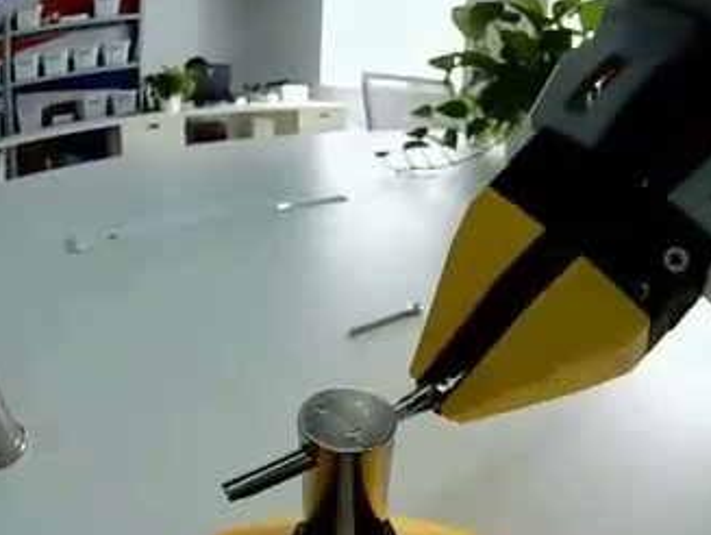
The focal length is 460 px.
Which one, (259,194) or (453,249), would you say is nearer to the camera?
(453,249)

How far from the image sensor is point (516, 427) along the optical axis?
17.6 cm

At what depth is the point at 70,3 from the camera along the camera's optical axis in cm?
378.5

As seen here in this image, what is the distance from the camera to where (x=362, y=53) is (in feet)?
12.334

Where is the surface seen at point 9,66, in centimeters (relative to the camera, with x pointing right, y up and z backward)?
(-339.9, 216.5, -334.9)

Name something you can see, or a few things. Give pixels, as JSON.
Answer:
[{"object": "cotter pin", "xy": [264, 475]}]

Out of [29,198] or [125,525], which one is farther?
[29,198]

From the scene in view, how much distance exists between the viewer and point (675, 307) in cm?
7.8

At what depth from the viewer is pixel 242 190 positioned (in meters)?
0.541

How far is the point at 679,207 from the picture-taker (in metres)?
0.079

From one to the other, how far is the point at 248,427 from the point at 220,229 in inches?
10.25

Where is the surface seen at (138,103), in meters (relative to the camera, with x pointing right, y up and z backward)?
(-2.263, 1.805, -4.301)

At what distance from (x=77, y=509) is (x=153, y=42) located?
547.1 cm

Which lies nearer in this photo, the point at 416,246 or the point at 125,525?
the point at 125,525

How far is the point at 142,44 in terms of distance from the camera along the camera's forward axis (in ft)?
14.057

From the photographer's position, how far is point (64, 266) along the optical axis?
0.317 metres

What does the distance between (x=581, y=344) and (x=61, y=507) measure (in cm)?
16.5

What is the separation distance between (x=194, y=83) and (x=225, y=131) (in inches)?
33.11
